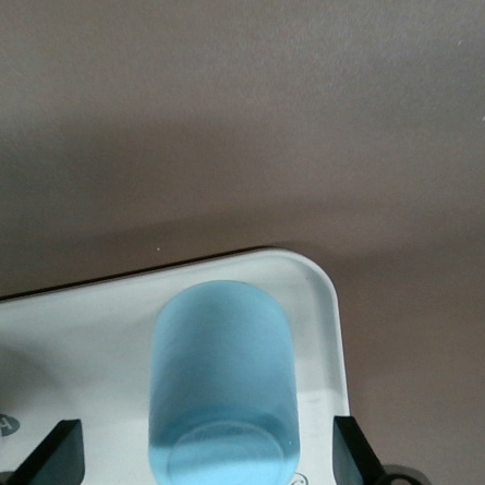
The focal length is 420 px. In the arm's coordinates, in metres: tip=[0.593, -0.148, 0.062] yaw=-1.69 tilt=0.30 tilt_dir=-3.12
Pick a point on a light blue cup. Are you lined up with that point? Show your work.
Light blue cup: pixel (225, 414)
Spot straight below the gripper: (210, 425)
Offset right in the image ≈ 0.005 m
Offset up in the image ≈ 0.022 m
Image right, in the arm's axes = (cos(yaw), sin(yaw)) = (cos(-1.69), sin(-1.69)) = (-0.119, -0.993)
Image up, in the arm's axes = (-sin(yaw), cos(yaw)) = (0.993, -0.119)
Move = offset right × image right + offset up × image up = 0.005 × (-0.119, -0.993) + 0.022 × (0.993, -0.119) = (0.021, -0.008) m
New position = tip + move = (0.593, -0.148) + (0.021, -0.008) = (0.614, -0.156) m
Length of the move = √(0.021² + (-0.008)²) = 0.022 m
Lined up (within 0.02 m)? 0.022 ≥ 0.02, so no
